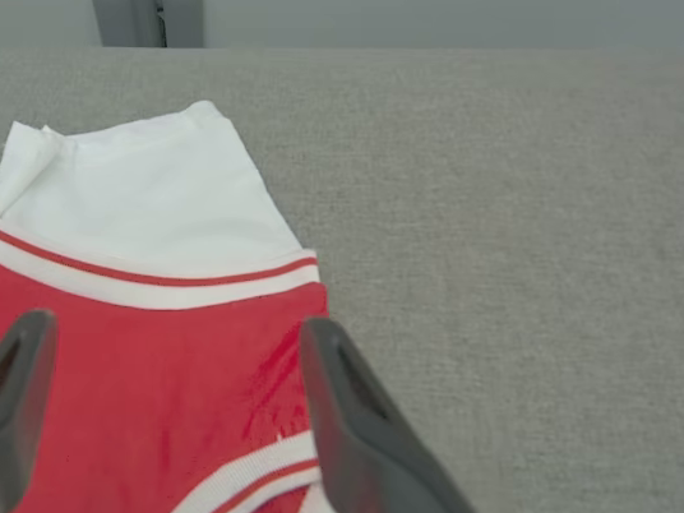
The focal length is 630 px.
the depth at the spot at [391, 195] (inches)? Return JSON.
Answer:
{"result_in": 11.4}
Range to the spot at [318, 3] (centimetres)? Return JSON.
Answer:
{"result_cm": 61.1}
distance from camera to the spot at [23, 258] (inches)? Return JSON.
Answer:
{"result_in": 9.1}
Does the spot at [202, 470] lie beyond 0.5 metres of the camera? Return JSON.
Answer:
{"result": false}
